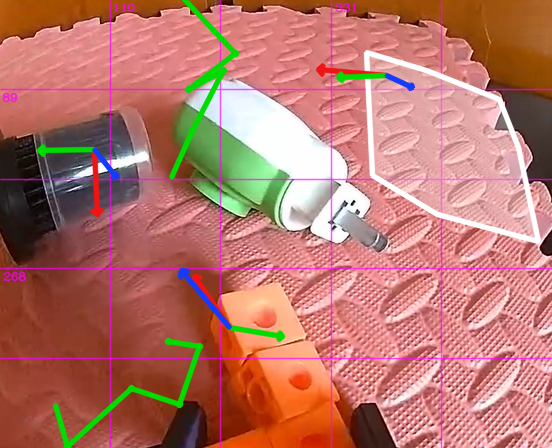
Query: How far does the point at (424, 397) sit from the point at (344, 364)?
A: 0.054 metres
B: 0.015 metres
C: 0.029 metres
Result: C
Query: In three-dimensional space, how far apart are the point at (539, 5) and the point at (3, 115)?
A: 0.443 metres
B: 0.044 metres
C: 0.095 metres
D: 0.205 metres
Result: A
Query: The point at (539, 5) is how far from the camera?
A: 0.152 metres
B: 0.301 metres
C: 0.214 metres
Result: B
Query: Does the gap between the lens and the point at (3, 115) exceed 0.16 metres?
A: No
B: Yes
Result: B
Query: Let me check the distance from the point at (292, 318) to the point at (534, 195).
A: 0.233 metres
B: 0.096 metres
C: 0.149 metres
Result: C
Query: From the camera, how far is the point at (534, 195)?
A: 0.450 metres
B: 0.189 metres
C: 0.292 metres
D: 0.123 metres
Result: B
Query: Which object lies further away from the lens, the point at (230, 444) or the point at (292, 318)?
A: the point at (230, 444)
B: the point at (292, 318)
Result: B
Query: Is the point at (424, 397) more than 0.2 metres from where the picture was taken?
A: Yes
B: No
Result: B
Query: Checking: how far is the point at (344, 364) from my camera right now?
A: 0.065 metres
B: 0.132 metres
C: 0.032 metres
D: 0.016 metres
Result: B
